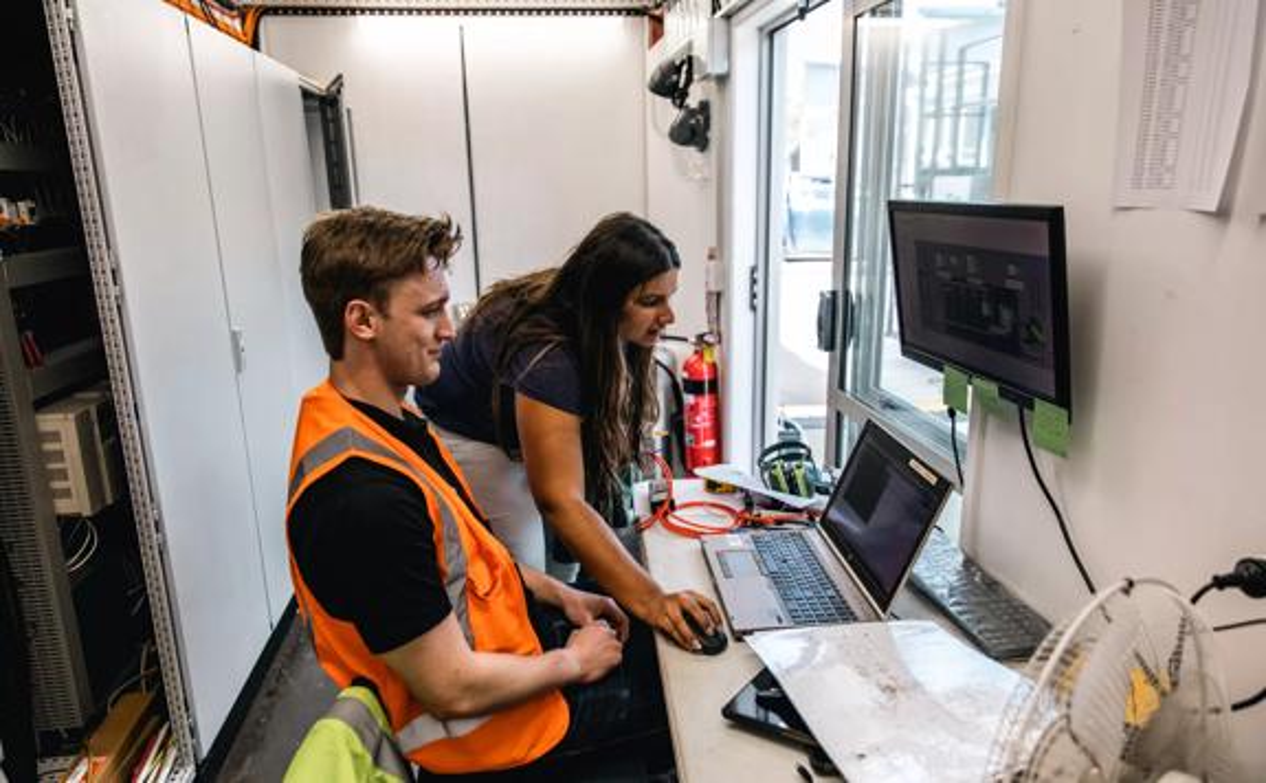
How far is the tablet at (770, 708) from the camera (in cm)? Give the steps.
Edge pixels: (761, 669), (813, 747)
Actual size ≈ 12.3 cm
Size in the image = √((813 − 761)² + (747 − 669)²) = 94 px
Focal length ≈ 810 px
Depth = focal length × actual size / size in the image = 810 × 12.3 / 94 = 106.0 cm
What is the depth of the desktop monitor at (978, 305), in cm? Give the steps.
Edge pixels: (1020, 205), (1020, 398)
Actual size ≈ 28.4 cm
Size in the image = 398 − 205 = 193 px
Depth = focal length × actual size / size in the image = 810 × 28.4 / 193 = 119.2 cm
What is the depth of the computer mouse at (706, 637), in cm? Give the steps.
Edge pixels: (683, 616), (729, 640)
Actual size ≈ 7.9 cm
Size in the image = √((729 − 683)² + (640 − 616)²) = 52 px
Depth = focal length × actual size / size in the image = 810 × 7.9 / 52 = 123.1 cm
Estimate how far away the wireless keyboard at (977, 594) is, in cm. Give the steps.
Edge pixels: (920, 554), (1034, 651)
Actual size ≈ 23.9 cm
Size in the image = √((1034 − 920)² + (651 − 554)²) = 150 px
Depth = focal length × actual size / size in the image = 810 × 23.9 / 150 = 129.1 cm
